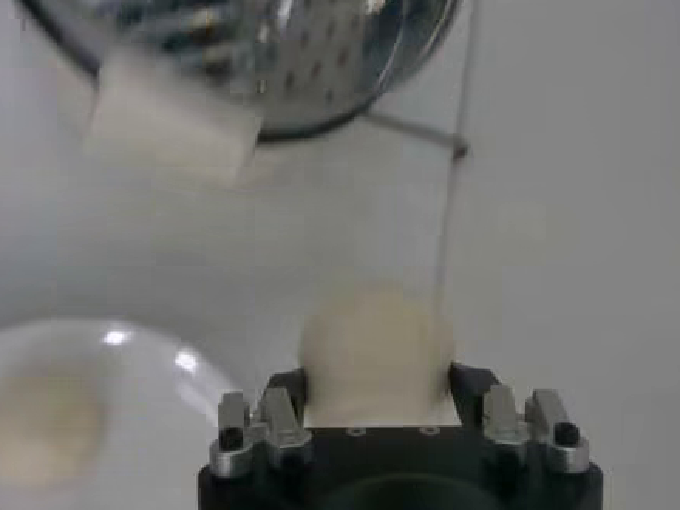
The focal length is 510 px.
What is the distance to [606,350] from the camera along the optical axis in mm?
682

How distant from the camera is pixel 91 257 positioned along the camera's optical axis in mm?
434

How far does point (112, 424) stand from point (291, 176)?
0.275m

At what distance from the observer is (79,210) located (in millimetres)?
433

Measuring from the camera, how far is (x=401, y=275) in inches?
22.40

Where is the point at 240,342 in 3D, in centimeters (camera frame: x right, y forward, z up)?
(-9.3, 48.4, -8.2)

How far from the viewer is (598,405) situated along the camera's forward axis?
0.667 m

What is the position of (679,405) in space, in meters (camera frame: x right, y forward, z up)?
(0.508, 0.740, -0.226)

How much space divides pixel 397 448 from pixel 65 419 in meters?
0.353

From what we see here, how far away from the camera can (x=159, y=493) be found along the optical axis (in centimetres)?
43.4

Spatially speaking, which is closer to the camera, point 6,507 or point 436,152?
point 6,507

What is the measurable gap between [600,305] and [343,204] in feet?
1.293

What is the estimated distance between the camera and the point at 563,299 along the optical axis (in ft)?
2.136

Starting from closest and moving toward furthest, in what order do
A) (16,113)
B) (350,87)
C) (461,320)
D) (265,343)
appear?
1. (350,87)
2. (16,113)
3. (265,343)
4. (461,320)

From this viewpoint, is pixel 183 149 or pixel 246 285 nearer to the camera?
pixel 183 149

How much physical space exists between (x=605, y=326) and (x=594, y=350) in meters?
0.038

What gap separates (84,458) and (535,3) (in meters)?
0.715

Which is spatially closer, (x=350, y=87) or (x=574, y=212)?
(x=350, y=87)

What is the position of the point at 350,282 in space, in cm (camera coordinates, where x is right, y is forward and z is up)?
(1.1, 54.0, -2.9)

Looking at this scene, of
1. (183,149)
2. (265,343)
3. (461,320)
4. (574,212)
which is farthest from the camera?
(574,212)

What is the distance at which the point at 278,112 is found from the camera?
349 mm

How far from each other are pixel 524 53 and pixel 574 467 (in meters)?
0.618

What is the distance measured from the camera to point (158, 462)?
1.429 ft
